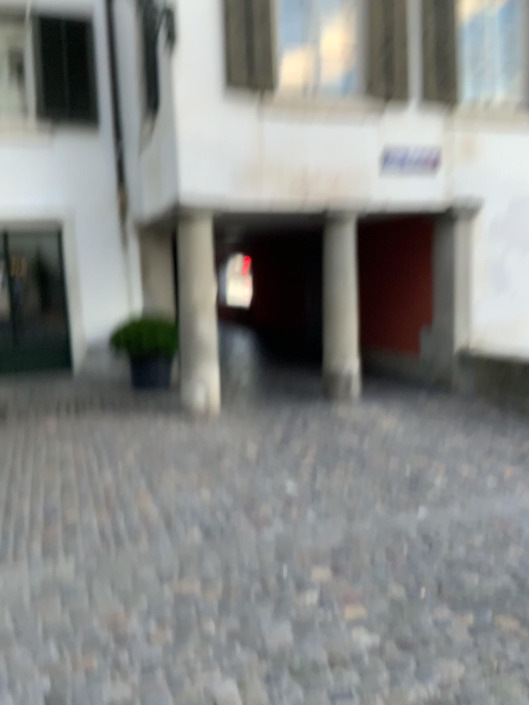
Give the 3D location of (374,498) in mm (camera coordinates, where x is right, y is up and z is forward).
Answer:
(680, -939, 3617)

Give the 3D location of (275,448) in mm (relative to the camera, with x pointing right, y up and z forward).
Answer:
(94, -806, 4586)

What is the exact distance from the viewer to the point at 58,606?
7.99 feet

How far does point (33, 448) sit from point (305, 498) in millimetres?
2179

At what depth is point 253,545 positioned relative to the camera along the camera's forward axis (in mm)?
2980

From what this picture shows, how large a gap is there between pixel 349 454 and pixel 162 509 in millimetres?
1634

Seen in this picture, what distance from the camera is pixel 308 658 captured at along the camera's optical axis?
2143mm

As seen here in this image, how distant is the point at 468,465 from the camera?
4.25m

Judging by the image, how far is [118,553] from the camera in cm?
290

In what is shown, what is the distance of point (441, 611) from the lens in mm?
2432

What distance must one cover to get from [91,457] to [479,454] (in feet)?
9.50

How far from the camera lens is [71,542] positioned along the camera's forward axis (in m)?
3.02

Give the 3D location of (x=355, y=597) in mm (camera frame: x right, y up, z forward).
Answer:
(392, -1077, 2523)

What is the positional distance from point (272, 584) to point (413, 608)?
1.98ft

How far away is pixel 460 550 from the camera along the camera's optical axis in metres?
2.95

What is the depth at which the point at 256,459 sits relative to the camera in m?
4.32

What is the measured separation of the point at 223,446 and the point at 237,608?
2222 mm
